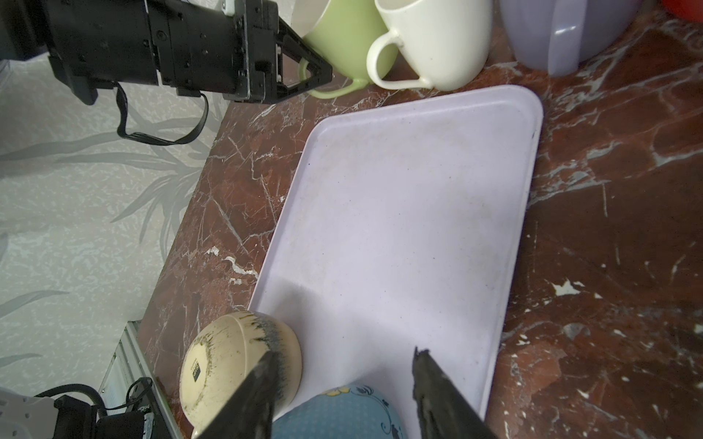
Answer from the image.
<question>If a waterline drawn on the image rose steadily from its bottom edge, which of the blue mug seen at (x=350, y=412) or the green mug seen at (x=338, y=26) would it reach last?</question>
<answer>The green mug</answer>
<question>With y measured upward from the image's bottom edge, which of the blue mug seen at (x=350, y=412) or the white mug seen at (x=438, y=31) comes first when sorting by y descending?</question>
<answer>The white mug</answer>
